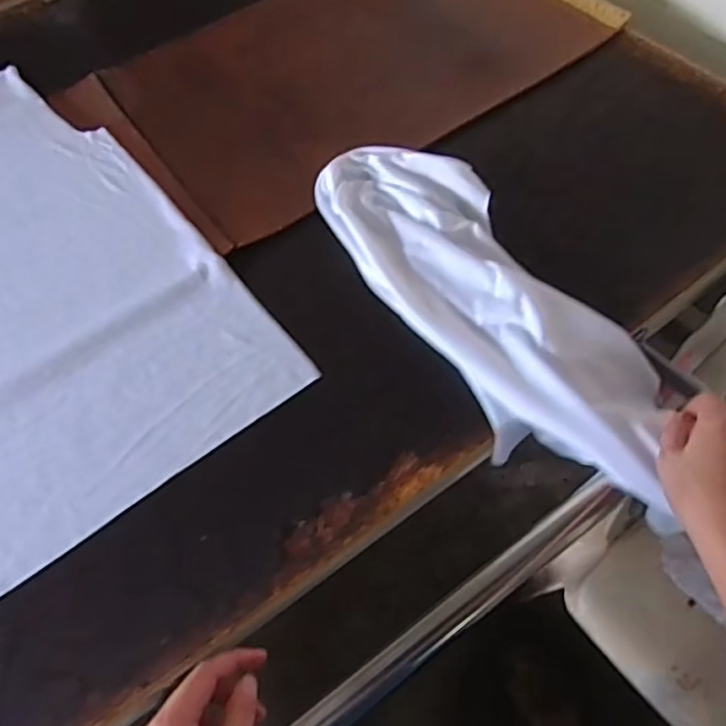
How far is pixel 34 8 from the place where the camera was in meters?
0.99

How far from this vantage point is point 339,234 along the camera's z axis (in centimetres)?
68.1

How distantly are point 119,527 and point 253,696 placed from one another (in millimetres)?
207

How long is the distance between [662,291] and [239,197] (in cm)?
47.2

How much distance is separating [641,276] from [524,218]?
140 millimetres

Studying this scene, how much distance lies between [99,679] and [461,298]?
1.482ft

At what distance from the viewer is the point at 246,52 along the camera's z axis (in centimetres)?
89.6

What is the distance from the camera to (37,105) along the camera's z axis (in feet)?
2.79

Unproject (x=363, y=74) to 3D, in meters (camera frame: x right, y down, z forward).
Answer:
(0.001, -0.401, 0.868)

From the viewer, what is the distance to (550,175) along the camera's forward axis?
0.72 m

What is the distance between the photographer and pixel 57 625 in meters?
0.49

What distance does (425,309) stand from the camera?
0.62 meters

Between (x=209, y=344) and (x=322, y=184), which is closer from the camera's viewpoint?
(x=209, y=344)

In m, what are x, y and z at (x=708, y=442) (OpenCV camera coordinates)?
(0.244, 0.056, 0.440)

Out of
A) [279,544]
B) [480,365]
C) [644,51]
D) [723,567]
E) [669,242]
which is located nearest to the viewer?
[723,567]

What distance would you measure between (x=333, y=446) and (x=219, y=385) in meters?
0.13

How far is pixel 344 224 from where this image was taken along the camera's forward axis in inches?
26.93

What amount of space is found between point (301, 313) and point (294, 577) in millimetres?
259

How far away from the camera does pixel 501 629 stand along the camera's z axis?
1.22 metres

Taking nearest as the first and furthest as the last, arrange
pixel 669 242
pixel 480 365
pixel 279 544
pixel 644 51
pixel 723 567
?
pixel 723 567 → pixel 279 544 → pixel 480 365 → pixel 669 242 → pixel 644 51

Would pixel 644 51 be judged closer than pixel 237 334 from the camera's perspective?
No

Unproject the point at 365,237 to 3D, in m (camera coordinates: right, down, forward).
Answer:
(0.002, -0.135, 0.671)

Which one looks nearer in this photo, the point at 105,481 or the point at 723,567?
the point at 723,567
